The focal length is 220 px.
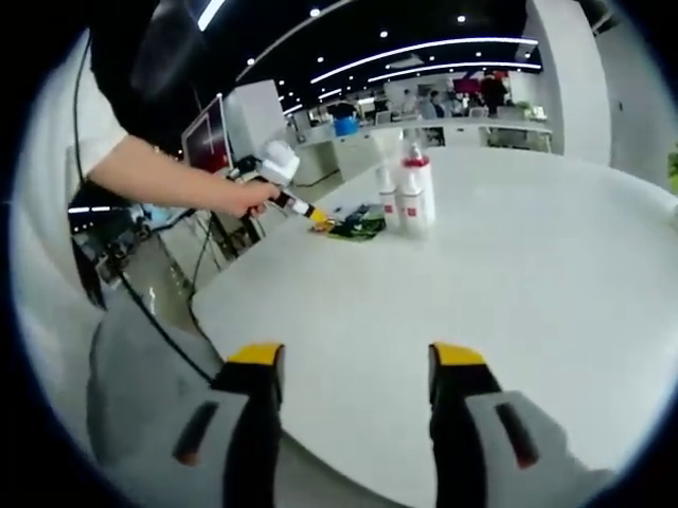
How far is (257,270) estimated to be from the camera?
0.420 m

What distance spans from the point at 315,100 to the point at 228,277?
5585mm

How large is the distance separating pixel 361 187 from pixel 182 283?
2589 millimetres

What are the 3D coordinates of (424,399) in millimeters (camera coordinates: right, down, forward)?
(65, 138, 159)

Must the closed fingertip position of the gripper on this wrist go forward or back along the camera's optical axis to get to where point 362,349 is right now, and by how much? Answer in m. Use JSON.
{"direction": "forward", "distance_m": 0.096}

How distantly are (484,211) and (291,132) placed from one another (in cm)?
394.8

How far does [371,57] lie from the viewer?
3624 mm

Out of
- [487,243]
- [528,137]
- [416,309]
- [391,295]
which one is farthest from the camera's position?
[528,137]

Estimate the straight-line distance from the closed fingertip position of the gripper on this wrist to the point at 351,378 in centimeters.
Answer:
10.6

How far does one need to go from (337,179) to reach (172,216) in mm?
3354

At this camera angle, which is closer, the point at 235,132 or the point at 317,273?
the point at 317,273

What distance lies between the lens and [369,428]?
148 millimetres

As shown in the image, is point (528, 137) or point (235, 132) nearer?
point (528, 137)

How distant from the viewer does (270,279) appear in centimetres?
38.0

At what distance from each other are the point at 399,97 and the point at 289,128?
3193 mm

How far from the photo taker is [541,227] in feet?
0.978

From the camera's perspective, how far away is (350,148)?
9.179 ft

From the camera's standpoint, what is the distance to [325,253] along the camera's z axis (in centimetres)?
40.5

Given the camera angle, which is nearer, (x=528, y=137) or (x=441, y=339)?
(x=441, y=339)

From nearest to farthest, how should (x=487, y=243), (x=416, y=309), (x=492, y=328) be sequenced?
1. (x=492, y=328)
2. (x=416, y=309)
3. (x=487, y=243)

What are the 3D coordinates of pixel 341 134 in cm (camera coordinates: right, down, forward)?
(-16.1, -160.8, 287.2)

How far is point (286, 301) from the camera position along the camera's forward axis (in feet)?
1.059

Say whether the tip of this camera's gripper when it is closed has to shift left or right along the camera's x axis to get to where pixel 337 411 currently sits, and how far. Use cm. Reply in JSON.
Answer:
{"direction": "left", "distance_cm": 2.6}

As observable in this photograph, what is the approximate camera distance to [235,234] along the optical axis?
2101 millimetres

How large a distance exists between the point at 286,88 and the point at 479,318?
5721 mm

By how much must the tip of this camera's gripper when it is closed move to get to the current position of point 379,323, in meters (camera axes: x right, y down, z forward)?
(0.020, 0.034, 0.122)

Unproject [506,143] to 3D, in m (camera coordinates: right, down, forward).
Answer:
(2.076, -1.410, 2.214)
